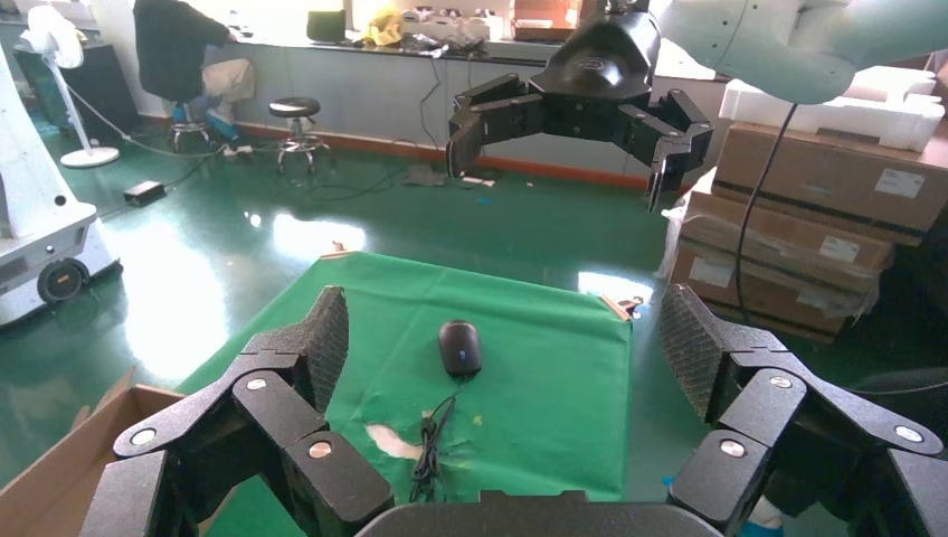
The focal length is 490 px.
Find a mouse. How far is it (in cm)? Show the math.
Position in the image: (458, 340)
Endpoints: (456, 320), (463, 375)
Size in pixels = √((463 - 456)² + (375 - 320)²) = 55 px
Real size ≈ 7.7 cm
Depth = focal length · real size / size in pixels = 490 · 7.7 / 55 = 68.6 cm
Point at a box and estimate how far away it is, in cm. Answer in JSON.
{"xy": [866, 189], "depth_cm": 137.0}
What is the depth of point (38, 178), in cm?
152.8
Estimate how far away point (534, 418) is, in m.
0.620
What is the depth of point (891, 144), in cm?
137.7
